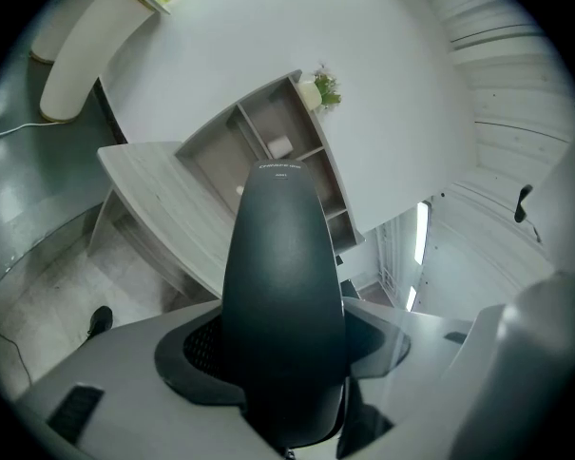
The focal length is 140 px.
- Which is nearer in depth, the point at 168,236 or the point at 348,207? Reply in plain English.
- Looks like the point at 168,236.
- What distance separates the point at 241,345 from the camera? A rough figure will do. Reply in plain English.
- The depth is 0.07m.
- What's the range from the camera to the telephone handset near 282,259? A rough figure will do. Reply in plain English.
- Maybe 0.09m.
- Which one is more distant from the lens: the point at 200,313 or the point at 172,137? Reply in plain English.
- That would be the point at 172,137.
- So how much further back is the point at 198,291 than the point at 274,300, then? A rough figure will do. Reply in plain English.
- 0.65m.
